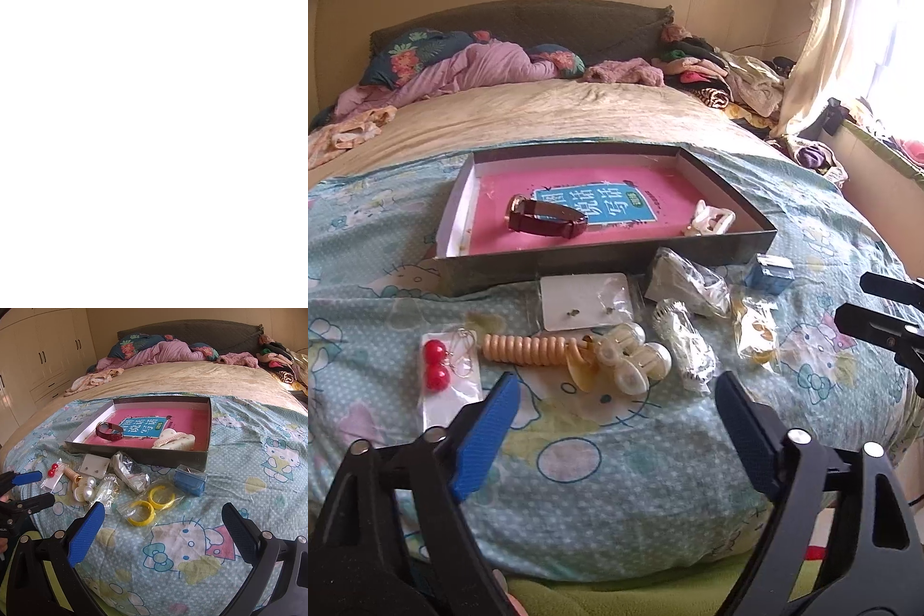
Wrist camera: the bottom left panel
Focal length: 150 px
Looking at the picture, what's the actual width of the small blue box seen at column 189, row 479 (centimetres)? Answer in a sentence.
From the image, the width of the small blue box seen at column 189, row 479 is estimated at 4.2 cm.
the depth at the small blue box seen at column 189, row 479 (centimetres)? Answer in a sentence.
Looking through the camera, the small blue box seen at column 189, row 479 is about 18.7 cm away.
